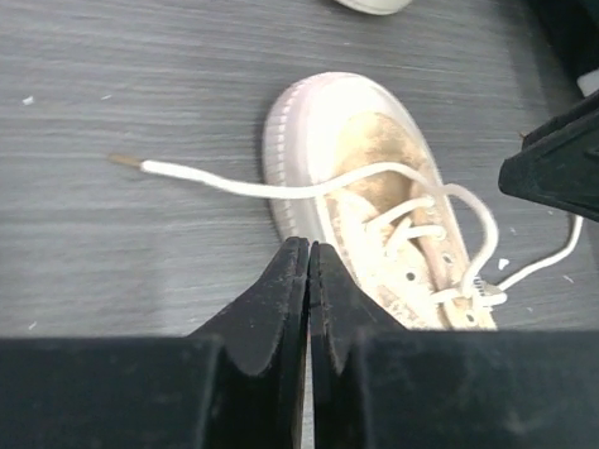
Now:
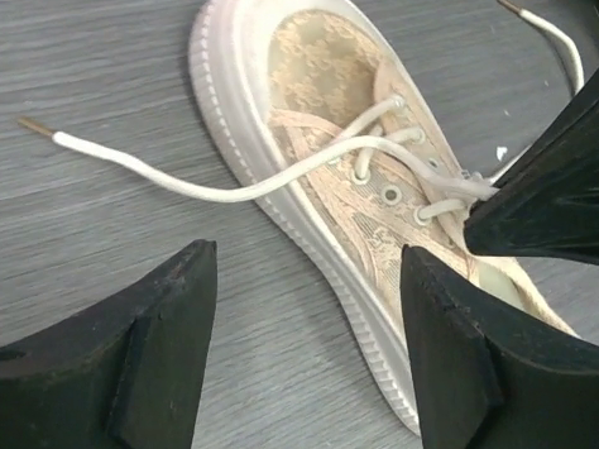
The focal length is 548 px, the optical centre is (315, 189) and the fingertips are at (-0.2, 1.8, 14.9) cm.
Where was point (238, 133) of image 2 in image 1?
[295, 197]
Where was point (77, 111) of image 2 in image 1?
[166, 149]
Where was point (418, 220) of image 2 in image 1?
[428, 302]
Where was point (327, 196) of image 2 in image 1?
[359, 265]
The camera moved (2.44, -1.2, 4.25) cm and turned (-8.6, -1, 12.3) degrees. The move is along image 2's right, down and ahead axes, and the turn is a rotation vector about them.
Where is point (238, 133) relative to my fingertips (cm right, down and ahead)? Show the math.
Match in image 1: (295, 197)
Lens distortion: small
With the camera's turn undone = (295, 197) rotated by (8.6, 1, -12.3) degrees = (298, 118)
Shift in x = 298 - 238 = 60 px
Pixels from centre = 298 - 315 = -17 px
Depth = (focal length × move right - pixels from centre × move ahead) / shift = (548 × 2.44 - (-17) × 4.25) / 60 = (1337.12 - (-72.25)) / 60 = 1409.37 / 60 = 23.5 cm
Right of the camera = (x - centre x) × depth / focal length = (238 - 315) × 23.5 / 548 = -3.3 cm
Down from the camera = (y - centre y) × depth / focal length = (133 - 189) × 23.5 / 548 = -2.4 cm
Offset = (right, down, depth) - fingertips = (-3.3, -2.4, 23.5) - (-0.2, 1.8, 14.9) = (-3.1, -4.2, 8.6) cm
Between the fingers? no
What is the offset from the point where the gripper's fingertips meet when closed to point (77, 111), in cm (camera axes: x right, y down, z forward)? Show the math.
Match in image 1: (166, 149)
Lens distortion: small
With the camera's turn undone = (166, 149) rotated by (8.6, 1, -12.3) degrees = (160, 98)
Shift in x = 160 - 77 = 83 px
Pixels from centre = 160 - 315 = -155 px
Depth = (focal length × move right - pixels from centre × move ahead) / shift = (548 × 2.44 - (-155) × 4.25) / 83 = (1337.12 - (-658.75)) / 83 = 1995.87 / 83 = 24.0 cm
Right of the camera = (x - centre x) × depth / focal length = (77 - 315) × 24.0 / 548 = -10.4 cm
Down from the camera = (y - centre y) × depth / focal length = (111 - 189) × 24.0 / 548 = -3.4 cm
Offset = (right, down, depth) - fingertips = (-10.4, -3.4, 24.0) - (-0.2, 1.8, 14.9) = (-10.2, -5.2, 9.1) cm
Between the fingers? no
